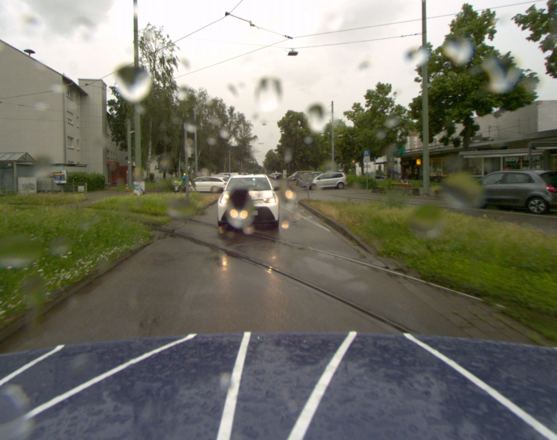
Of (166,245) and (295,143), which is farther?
(295,143)

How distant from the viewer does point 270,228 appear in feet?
30.4

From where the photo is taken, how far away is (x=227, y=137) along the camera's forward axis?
59956 mm

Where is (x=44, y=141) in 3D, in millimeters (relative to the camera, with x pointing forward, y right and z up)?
(28001, -23300, 7701)

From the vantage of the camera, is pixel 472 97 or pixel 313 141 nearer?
pixel 472 97

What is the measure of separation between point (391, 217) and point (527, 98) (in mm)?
18682

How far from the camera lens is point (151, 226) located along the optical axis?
9.36 m

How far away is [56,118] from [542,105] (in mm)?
41574

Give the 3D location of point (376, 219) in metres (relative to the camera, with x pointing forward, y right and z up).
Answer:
(7.96, 2.33, 0.06)

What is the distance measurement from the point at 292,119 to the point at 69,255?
54.7 meters

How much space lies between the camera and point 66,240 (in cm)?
550

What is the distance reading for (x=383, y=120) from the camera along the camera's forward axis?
32527 millimetres

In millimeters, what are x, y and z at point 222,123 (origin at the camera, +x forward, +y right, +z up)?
(57926, -11050, 18784)

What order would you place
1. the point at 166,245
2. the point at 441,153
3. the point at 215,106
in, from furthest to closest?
1. the point at 215,106
2. the point at 441,153
3. the point at 166,245

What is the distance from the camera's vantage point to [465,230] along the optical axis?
6.71 meters

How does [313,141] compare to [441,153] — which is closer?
[441,153]

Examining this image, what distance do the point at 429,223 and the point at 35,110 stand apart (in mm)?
35486

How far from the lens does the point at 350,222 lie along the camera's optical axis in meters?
8.44

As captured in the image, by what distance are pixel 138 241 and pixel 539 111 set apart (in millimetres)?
28617

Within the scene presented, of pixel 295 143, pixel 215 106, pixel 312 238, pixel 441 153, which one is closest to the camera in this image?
pixel 312 238

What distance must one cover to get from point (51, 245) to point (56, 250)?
0.91 feet

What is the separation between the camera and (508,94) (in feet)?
73.5

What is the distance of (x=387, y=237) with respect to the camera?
22.0 feet
